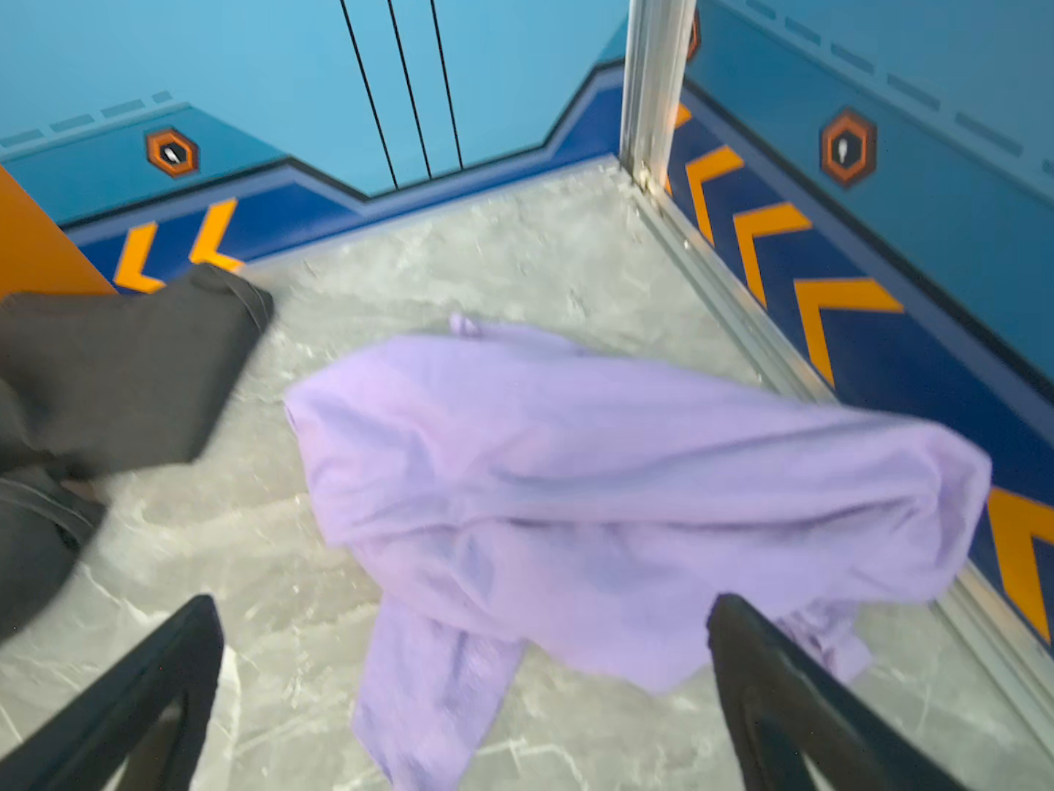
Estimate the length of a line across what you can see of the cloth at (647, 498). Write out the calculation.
Actual span ≈ 31.1 cm
Edges: (371, 575), (926, 422)
Span in the image = √((926 − 371)² + (575 − 422)²) = 576 px
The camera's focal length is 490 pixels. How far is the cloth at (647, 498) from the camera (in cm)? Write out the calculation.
Distance = focal length × actual span ÷ span in the image = 490 × 31.1 ÷ 576 = 26.5 cm
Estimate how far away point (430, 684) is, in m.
0.261
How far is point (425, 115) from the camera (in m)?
0.481
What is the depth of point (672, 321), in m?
0.382
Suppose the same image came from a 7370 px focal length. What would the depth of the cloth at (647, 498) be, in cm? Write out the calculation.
Distance = focal length × actual span ÷ span in the image = 7370 × 31.1 ÷ 576 = 397.9 cm
